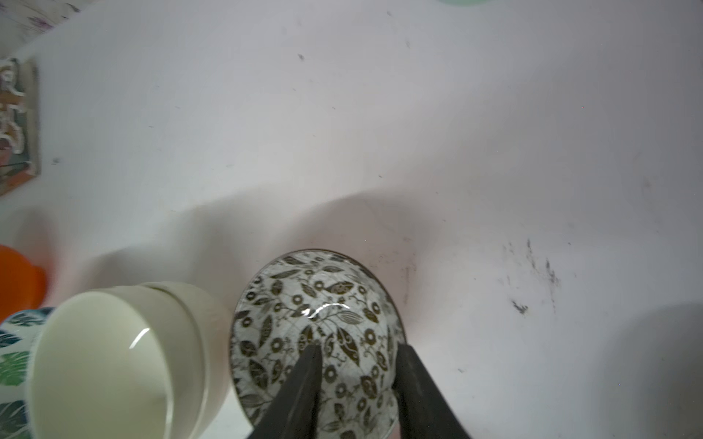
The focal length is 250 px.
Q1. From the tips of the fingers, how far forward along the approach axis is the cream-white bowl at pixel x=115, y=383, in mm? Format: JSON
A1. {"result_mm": 45}

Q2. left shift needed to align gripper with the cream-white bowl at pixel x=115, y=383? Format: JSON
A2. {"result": true}

